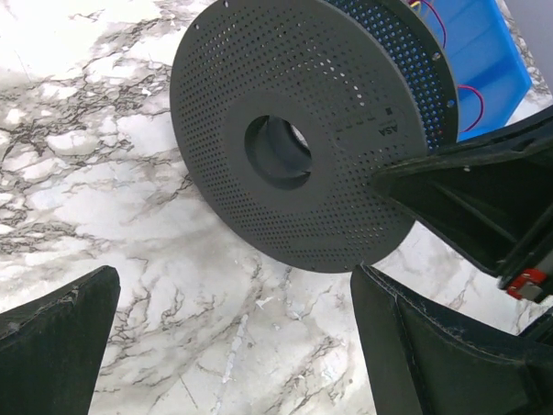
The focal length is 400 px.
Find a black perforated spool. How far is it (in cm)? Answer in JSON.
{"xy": [280, 61], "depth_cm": 22.9}
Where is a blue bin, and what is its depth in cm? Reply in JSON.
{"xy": [482, 54], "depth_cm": 44.7}
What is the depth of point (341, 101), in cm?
22.2
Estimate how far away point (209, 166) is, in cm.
31.8
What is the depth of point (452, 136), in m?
0.25
